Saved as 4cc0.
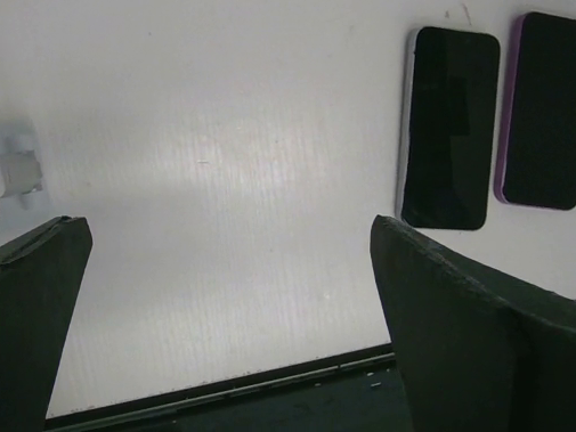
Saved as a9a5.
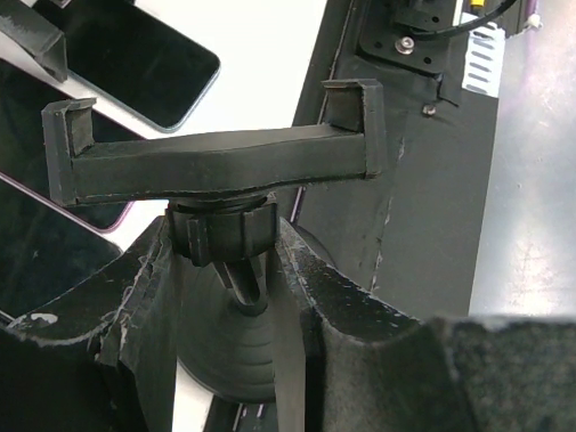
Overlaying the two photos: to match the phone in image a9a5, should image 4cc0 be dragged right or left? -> left
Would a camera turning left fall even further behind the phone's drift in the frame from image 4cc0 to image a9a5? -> no
